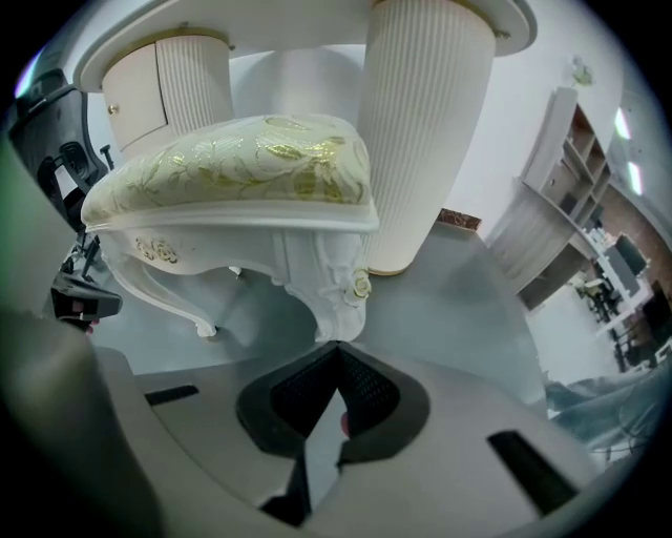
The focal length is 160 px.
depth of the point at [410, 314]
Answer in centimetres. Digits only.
39.7
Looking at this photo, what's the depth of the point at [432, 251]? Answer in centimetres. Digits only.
54.9
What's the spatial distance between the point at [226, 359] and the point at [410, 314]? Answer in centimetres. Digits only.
49.6
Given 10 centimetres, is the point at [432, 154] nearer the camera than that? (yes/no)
No
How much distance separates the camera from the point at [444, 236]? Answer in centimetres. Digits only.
61.5
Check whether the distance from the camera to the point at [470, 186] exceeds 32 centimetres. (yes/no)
Yes
